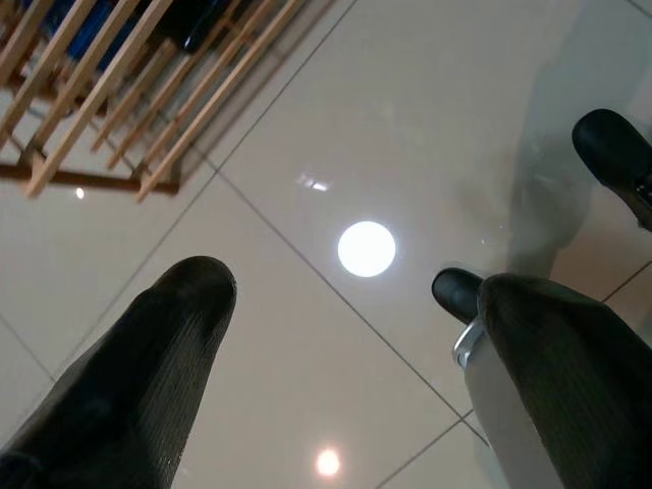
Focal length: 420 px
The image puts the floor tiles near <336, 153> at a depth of sixty-eight centimetres.
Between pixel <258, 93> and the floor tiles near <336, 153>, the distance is seventeen centimetres.
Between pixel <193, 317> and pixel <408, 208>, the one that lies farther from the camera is pixel <408, 208>.
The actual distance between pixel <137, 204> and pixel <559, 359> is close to seventy-nine centimetres.
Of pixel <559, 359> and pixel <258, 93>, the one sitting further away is pixel <258, 93>.
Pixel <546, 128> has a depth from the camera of sixty-two centimetres.
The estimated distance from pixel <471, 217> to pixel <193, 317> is sixty-two centimetres.
